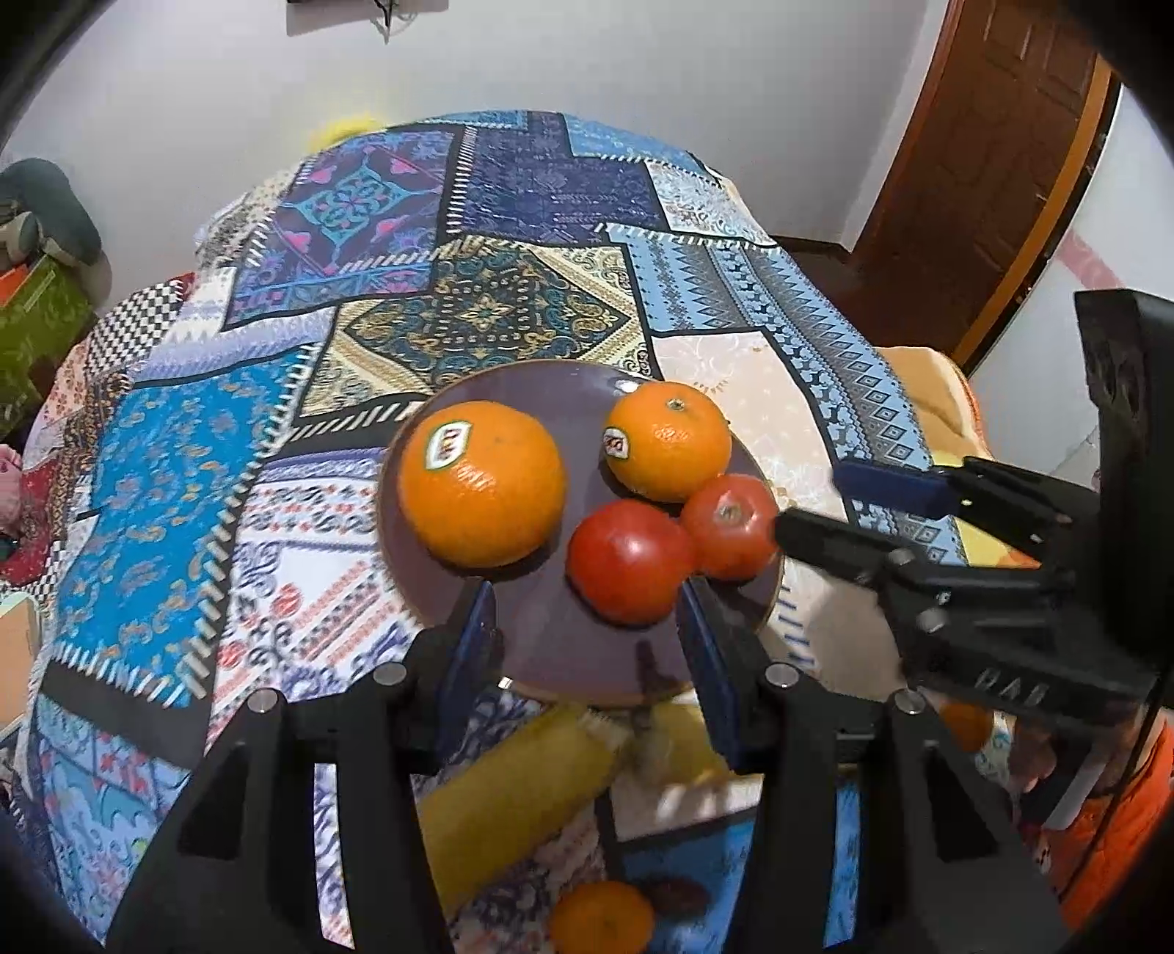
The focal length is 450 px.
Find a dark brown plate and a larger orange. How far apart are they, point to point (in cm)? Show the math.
Dark brown plate: pixel (560, 650), depth ≈ 16.7 cm
Larger orange: pixel (483, 478), depth ≈ 15.4 cm
Gap across the image ≈ 7.2 cm
Depth gap = 16.7 − 15.4 = 1.3 cm
Straight-line distance = √(gap across the image² + depth gap²) = √(7.2² + 1.3²) = 7.3 cm
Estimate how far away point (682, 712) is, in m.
0.14
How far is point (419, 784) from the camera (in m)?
0.13
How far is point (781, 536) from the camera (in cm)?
14.0
